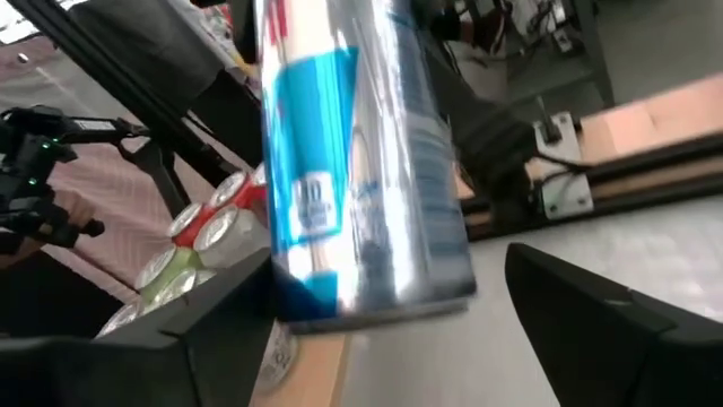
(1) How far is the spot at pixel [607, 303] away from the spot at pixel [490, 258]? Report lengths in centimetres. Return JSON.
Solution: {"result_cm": 42}
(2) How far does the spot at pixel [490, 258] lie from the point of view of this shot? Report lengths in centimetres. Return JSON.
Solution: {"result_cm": 48}
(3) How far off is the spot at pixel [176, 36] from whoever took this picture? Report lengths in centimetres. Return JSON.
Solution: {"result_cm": 236}
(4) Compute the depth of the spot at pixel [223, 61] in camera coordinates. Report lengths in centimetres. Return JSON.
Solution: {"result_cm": 260}
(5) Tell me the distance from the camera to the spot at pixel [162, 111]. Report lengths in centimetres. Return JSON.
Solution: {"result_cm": 48}
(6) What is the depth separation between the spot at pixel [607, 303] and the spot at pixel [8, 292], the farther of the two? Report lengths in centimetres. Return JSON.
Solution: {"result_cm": 142}
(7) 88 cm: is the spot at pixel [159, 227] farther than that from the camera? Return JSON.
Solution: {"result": true}
